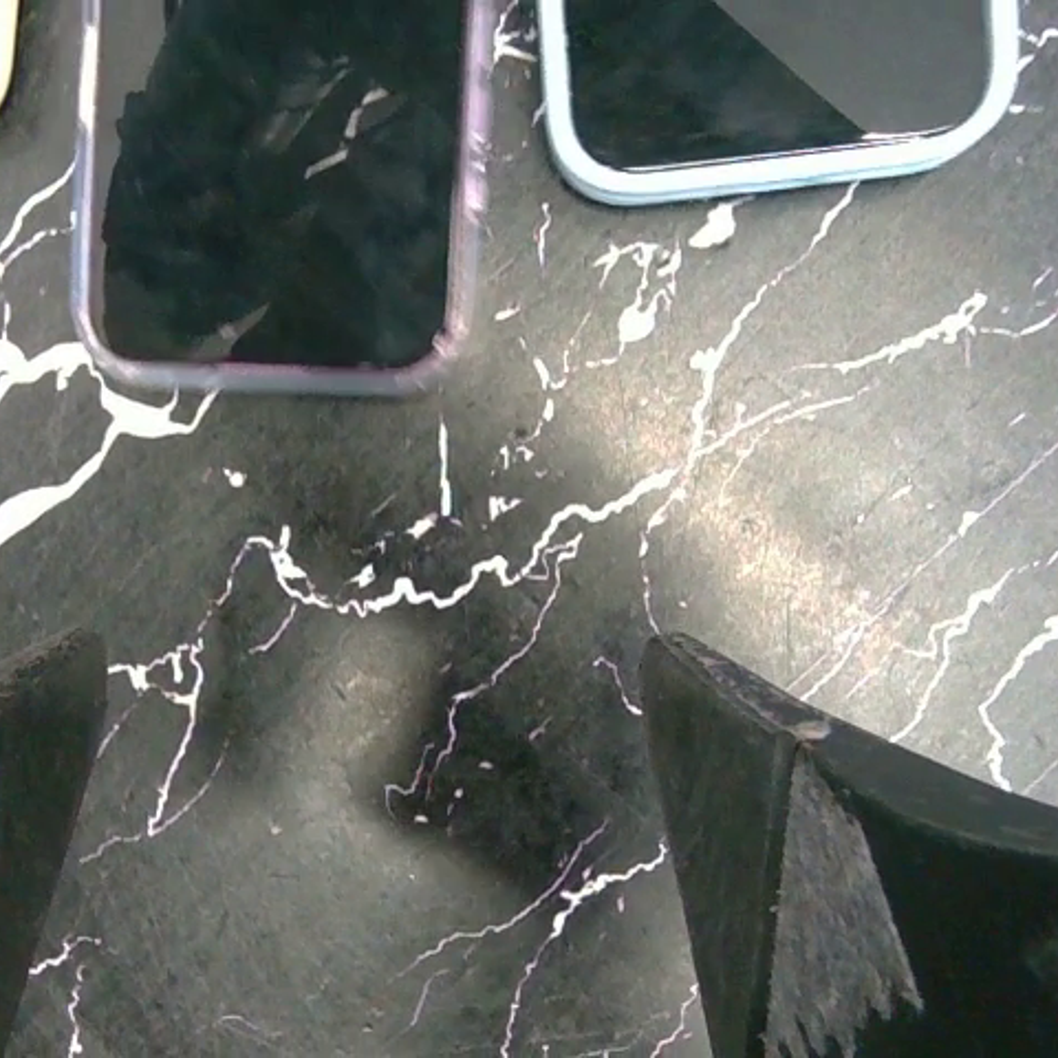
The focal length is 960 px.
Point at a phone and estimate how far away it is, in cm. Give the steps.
Position in the image: (717, 98)
Opposite edges: (545, 102), (1010, 102)
Size in pixels = 1010 − 545 = 465 px
Real size ≈ 8.0 cm
Depth = focal length × real size / size in pixels = 960 × 8.0 / 465 = 16.5 cm
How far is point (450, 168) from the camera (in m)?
0.178
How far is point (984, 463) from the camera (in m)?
0.169
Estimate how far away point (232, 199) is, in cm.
18.3
